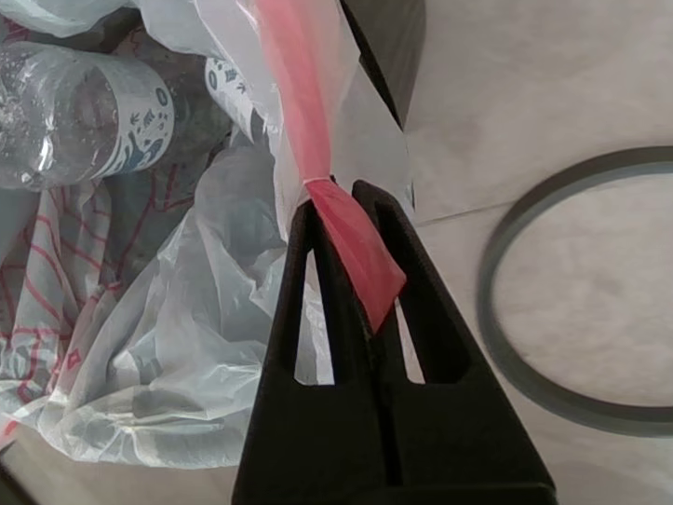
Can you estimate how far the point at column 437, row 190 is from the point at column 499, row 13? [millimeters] ~130 millimeters
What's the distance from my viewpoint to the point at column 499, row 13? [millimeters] ~363 millimeters
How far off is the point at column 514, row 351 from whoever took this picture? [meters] ~0.511 meters
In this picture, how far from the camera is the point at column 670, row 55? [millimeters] ~357 millimeters
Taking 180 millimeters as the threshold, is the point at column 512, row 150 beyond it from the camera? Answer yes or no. Yes
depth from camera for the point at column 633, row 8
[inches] ~13.6 inches
